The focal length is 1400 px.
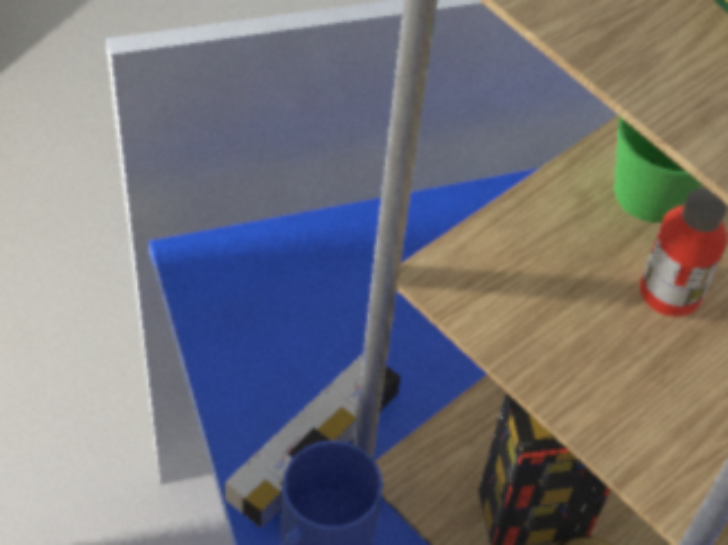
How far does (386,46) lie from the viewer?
4.577ft

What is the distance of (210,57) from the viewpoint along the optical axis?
1342 millimetres

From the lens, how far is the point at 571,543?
123.0cm

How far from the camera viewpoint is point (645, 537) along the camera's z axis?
4.187 feet

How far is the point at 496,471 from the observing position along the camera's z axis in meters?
1.209

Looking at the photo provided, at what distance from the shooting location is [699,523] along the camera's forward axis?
2.869 feet

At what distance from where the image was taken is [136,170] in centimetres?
143.9

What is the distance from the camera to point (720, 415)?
3.255 ft
